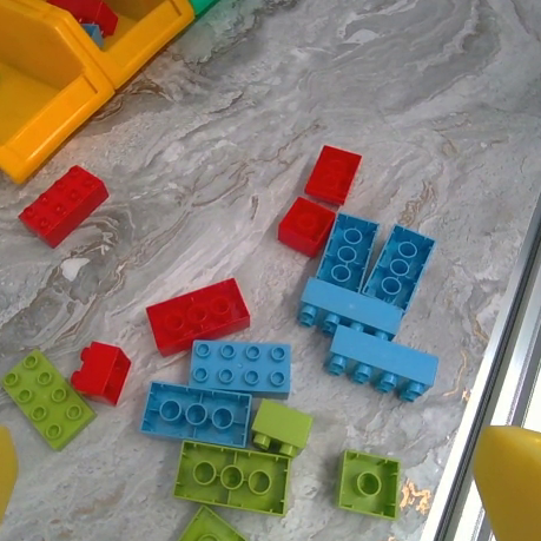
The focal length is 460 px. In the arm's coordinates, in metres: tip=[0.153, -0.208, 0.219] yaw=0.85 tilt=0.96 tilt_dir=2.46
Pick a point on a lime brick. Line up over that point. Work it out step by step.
Lime brick: at (282, 428)
Where the gripper would land: (261, 505)
Gap right in the image ≈ 0.012 m
Gap up in the image ≈ 0.039 m
Image right, in the arm's axes = (cos(yaw), sin(yaw)) = (cos(0.85), sin(0.85)) = (0.660, 0.751)
Image up, in the arm's axes = (-sin(yaw), cos(yaw)) = (-0.751, 0.660)
Move = gap right × image right + gap up × image up = 0.012 × (0.660, 0.751) + 0.039 × (-0.751, 0.660) = (-0.021, 0.035) m
Target = tip + move = (0.153, -0.208) + (-0.021, 0.035) = (0.132, -0.173) m
Length of the move = √((-0.021)² + 0.035²) = 0.041 m
Lined up before moving (within 0.02 m)? 0.041 ≥ 0.02, so no
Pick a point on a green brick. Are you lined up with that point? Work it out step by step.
Green brick: at (243, 479)
Where the gripper would land: (261, 505)
Gap right in the image ≈ -0.010 m
Gap up in the image ≈ 0.013 m
Image right, in the arm's axes = (cos(yaw), sin(yaw)) = (cos(0.85), sin(0.85)) = (0.660, 0.751)
Image up, in the arm's axes = (-sin(yaw), cos(yaw)) = (-0.751, 0.660)
Move = gap right × image right + gap up × image up = -0.010 × (0.660, 0.751) + 0.013 × (-0.751, 0.660) = (-0.016, 0.001) m
Target = tip + move = (0.153, -0.208) + (-0.016, 0.001) = (0.137, -0.207) m
Length of the move = √((-0.016)² + 0.001²) = 0.016 m
Lined up (within 0.02 m)? 0.016 < 0.02, so yes
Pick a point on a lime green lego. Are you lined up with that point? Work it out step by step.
Lime green lego: at (59, 414)
Where the gripper would land: (261, 505)
Gap right in the image ≈ -0.128 m
Gap up in the image ≈ 0.052 m
Image right, in the arm's axes = (cos(yaw), sin(yaw)) = (cos(0.85), sin(0.85)) = (0.660, 0.751)
Image up, in the arm's axes = (-sin(yaw), cos(yaw)) = (-0.751, 0.660)
Move = gap right × image right + gap up × image up = -0.128 × (0.660, 0.751) + 0.052 × (-0.751, 0.660) = (-0.124, -0.062) m
Target = tip + move = (0.153, -0.208) + (-0.124, -0.062) = (0.029, -0.270) m
Length of the move = √((-0.124)² + (-0.062)²) = 0.139 m
Lined up (within 0.02 m)? 0.139 ≥ 0.02, so no
